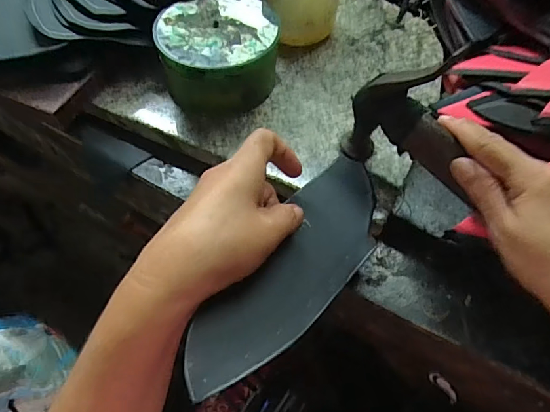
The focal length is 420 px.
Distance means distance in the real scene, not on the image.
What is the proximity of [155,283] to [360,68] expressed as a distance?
30.1 centimetres

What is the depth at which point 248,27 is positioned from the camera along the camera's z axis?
35.7cm

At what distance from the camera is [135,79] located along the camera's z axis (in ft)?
1.304

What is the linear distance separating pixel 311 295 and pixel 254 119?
0.591 ft

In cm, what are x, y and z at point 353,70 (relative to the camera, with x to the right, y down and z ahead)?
(7.3, -12.8, 40.9)

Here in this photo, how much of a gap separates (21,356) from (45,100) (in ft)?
0.805

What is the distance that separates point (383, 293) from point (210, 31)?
0.821 ft

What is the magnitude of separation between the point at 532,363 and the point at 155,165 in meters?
0.318

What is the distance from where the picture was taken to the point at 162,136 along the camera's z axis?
1.212 feet

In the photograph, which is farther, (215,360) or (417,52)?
(417,52)

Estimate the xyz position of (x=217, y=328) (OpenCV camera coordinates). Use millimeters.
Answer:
(-31, 67, 223)

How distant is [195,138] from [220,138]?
0.022 meters

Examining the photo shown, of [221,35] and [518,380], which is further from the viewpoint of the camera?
[221,35]

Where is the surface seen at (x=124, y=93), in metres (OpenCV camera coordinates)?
(-0.139, -0.102, 0.386)

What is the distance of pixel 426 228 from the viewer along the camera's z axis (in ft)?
1.102

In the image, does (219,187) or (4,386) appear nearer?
(219,187)

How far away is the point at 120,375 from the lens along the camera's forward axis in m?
0.204

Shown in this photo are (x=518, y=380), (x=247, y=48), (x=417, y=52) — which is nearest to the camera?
(x=518, y=380)

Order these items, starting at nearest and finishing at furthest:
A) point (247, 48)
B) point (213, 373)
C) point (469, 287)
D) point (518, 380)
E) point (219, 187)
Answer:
point (213, 373)
point (219, 187)
point (518, 380)
point (469, 287)
point (247, 48)

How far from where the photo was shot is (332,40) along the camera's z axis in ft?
1.428

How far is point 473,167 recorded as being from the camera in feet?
0.901

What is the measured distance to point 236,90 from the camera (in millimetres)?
351

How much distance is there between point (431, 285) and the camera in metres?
0.307
